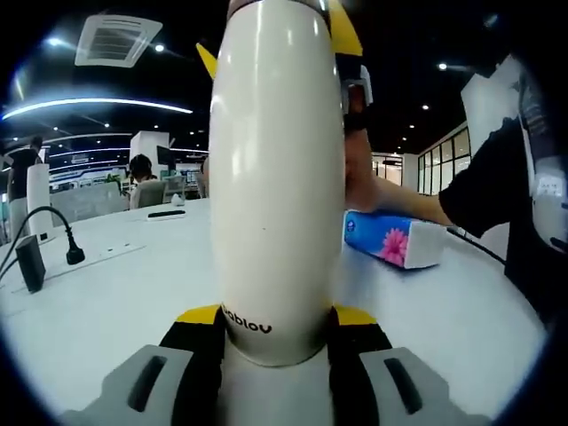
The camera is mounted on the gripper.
Prompt: Could you estimate how far point (327, 255) is from the camera (cm)? Tell me briefly.
Response: About 7.6 cm from the camera.

Prompt: The blue tissue pack at (390, 241) and point (431, 294): which of them is farther from the lens? Answer in a sentence.
Response: The blue tissue pack at (390, 241) is more distant.

Prompt: By how much does the camera's distance to point (138, 149) exceed its distance to point (327, 169) (cm)? Tell me briefly.
Response: Just about 382.8 cm.

Prompt: Which is the far one, point (244, 323) or point (185, 145)? Answer in a sentence.
Response: Point (185, 145) is further away.

Prompt: Tell me the distance from the camera to point (333, 212). (Unit: cm) Tell me briefly.
Response: 7.5 cm.

Prompt: How far would I have to move to get from the blue tissue pack at (390, 241) to point (244, 323) in a straight line (cm)? Tell me briefly.
Response: Just about 18.6 cm.

